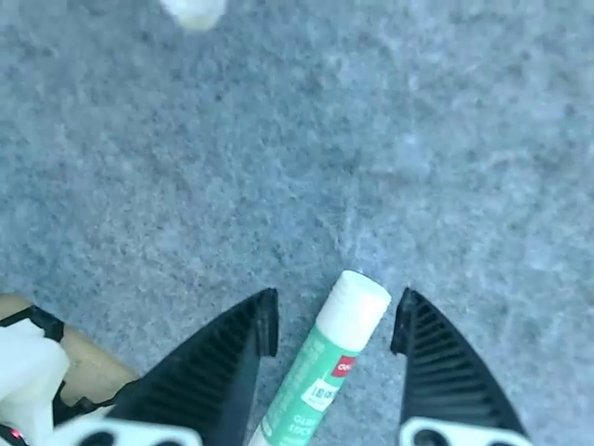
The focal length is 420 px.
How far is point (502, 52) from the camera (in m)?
0.141
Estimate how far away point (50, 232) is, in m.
0.171
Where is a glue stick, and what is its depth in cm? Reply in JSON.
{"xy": [320, 373], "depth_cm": 14.7}
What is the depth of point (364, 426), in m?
0.166
